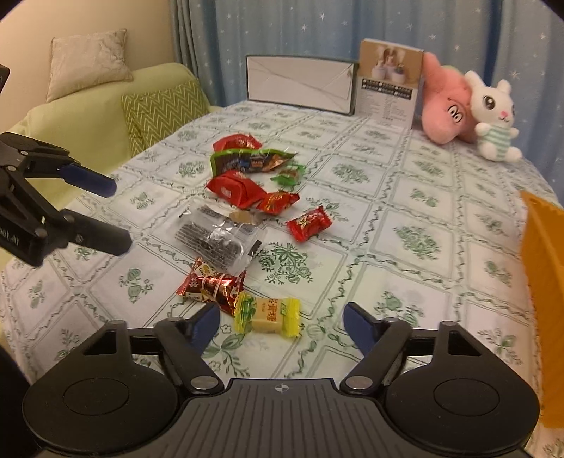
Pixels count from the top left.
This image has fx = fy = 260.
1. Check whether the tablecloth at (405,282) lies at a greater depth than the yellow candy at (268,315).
Yes
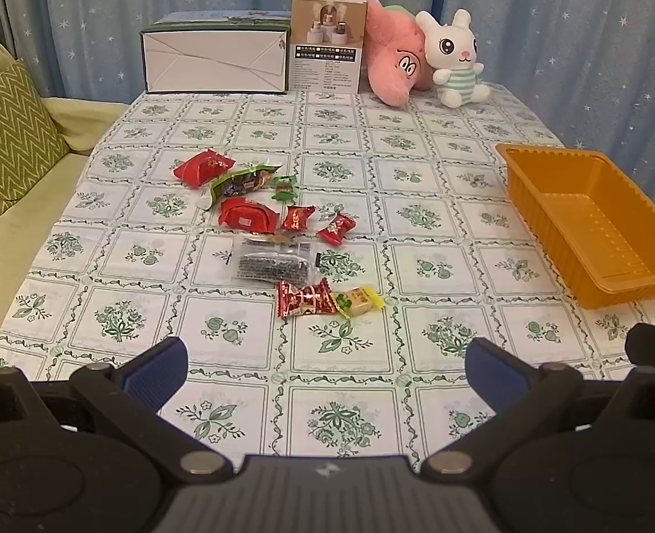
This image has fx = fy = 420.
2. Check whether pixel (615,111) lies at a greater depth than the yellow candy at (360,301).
Yes
